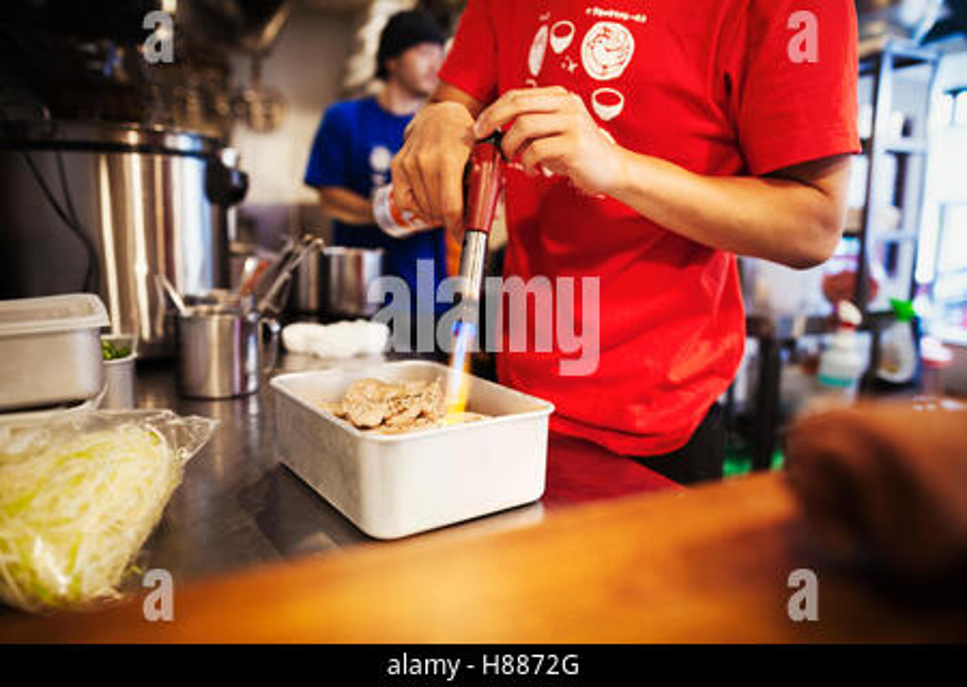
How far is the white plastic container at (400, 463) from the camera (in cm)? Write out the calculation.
Endpoints: (275, 453), (548, 440)
Real size ≈ 30.3 cm
Size in pixels = √((548 - 275)² + (453 - 440)²) = 273 px
Focal length ≈ 670 px
Distance = focal length · real size / size in pixels = 670 · 30.3 / 273 = 74.4 cm
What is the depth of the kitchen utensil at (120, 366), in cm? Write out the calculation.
Endpoints: (119, 334), (117, 408)
Real size ≈ 11.9 cm
Size in pixels = √((119 - 117)² + (408 - 334)²) = 74 px
Distance = focal length · real size / size in pixels = 670 · 11.9 / 74 = 107.7 cm
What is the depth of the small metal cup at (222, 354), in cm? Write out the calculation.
Endpoints: (178, 354), (277, 354)
Real size ≈ 19.0 cm
Size in pixels = 277 - 178 = 99 px
Distance = focal length · real size / size in pixels = 670 · 19.0 / 99 = 128.6 cm
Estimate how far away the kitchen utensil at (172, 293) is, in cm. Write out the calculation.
Endpoints: (156, 275), (188, 315)
Real size ≈ 10.8 cm
Size in pixels = √((188 - 156)² + (315 - 275)²) = 51 px
Distance = focal length · real size / size in pixels = 670 · 10.8 / 51 = 141.9 cm
